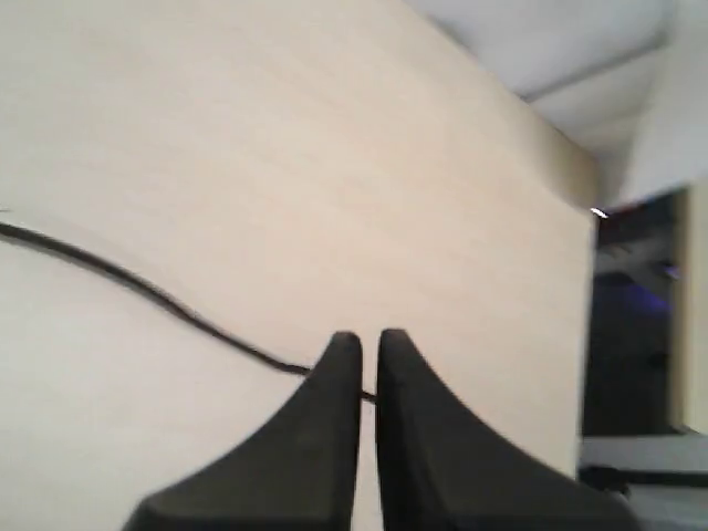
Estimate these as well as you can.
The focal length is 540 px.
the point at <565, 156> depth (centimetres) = 74.8
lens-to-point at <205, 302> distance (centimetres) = 40.0
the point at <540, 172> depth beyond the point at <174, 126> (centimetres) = 28.4
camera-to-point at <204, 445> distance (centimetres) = 37.6
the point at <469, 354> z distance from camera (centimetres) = 54.9
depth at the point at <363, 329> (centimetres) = 47.8
